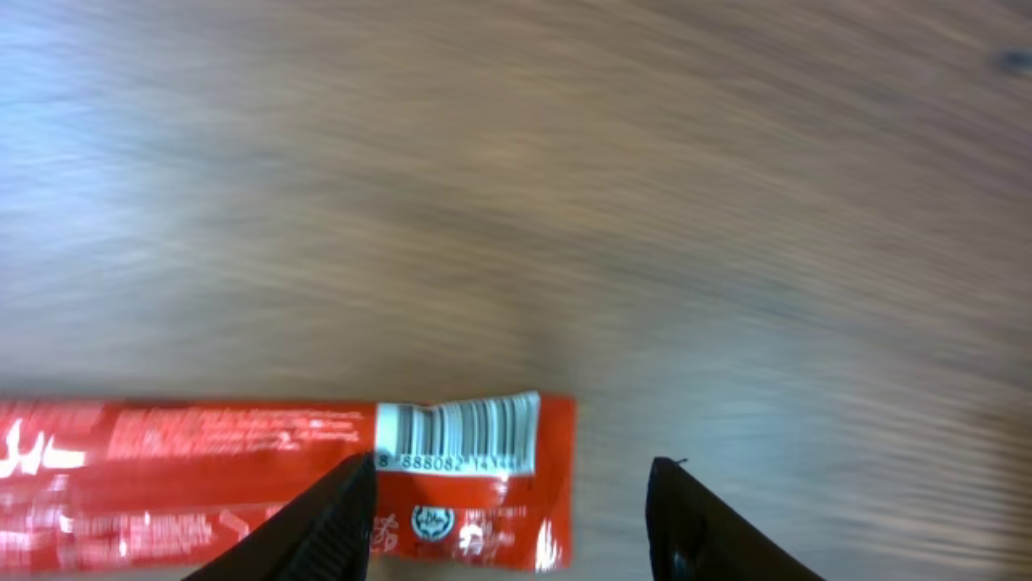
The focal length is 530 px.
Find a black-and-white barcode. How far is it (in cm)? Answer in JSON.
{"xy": [460, 438], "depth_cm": 9.6}
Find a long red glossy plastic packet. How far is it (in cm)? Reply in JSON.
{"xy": [145, 481], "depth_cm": 8.7}
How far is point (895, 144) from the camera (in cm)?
13.5
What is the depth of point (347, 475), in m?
0.082
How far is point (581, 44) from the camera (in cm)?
11.5
